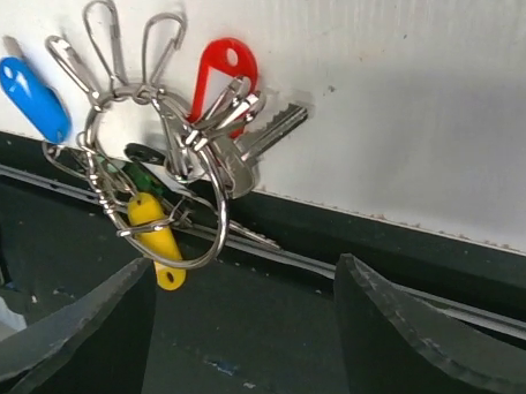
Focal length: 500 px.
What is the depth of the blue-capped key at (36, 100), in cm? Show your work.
Actual size: about 4.8 cm
Edge pixels: (0, 60), (67, 136)
Apparent size = sqrt((67 - 0)^2 + (136 - 60)^2) = 101 px
Depth = focal length * actual size / apparent size = 500 * 4.8 / 101 = 23.8 cm
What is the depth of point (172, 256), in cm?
22.9
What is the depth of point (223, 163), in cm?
18.2
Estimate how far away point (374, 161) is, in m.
0.154
